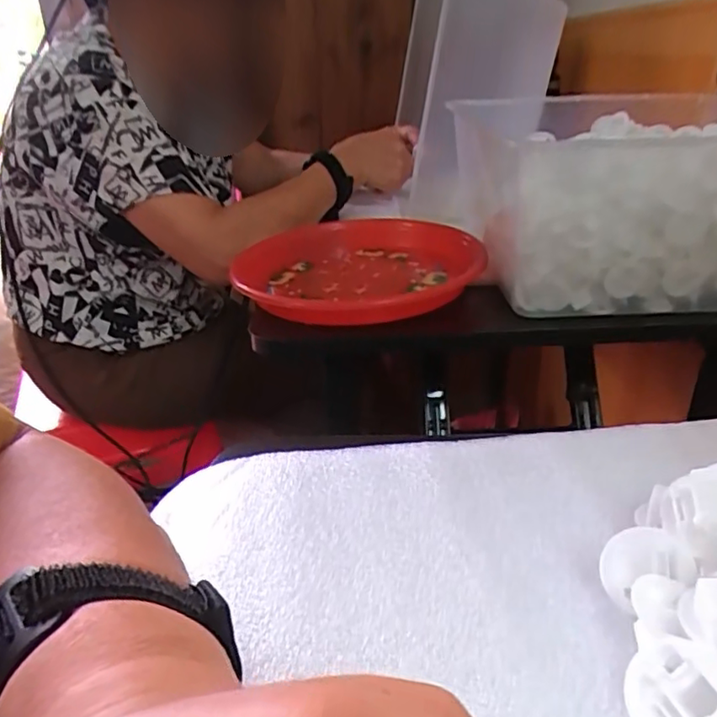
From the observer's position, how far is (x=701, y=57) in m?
0.686

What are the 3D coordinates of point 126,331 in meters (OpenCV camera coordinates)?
(-0.309, -0.036, 0.812)

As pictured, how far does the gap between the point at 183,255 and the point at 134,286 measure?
0.146 metres

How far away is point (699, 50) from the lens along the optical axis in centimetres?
67.3

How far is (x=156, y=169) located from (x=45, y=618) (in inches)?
23.79

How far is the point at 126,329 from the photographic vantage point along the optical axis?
31.97 inches

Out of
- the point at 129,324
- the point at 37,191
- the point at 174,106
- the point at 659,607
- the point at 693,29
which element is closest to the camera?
the point at 659,607

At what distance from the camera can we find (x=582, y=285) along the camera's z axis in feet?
1.643

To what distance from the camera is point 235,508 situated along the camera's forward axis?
11.23 inches

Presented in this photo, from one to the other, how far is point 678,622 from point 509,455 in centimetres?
11.9

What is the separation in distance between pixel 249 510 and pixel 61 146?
58.6 centimetres

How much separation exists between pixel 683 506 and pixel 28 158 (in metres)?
0.761

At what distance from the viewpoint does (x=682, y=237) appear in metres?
0.461

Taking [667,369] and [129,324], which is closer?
[667,369]

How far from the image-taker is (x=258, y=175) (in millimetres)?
1067

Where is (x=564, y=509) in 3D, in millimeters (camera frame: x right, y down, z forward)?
(95, 70, 282)

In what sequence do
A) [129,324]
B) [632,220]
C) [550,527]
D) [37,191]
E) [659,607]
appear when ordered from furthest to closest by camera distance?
[129,324] → [37,191] → [632,220] → [550,527] → [659,607]

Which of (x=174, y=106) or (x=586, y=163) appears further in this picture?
(x=174, y=106)

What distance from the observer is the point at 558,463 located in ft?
1.013

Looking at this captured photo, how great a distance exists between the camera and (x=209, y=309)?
869 mm

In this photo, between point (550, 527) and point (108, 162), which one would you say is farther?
point (108, 162)

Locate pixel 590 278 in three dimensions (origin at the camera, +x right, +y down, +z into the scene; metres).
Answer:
(0.189, -0.066, 0.496)

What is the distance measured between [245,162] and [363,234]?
1.673 ft
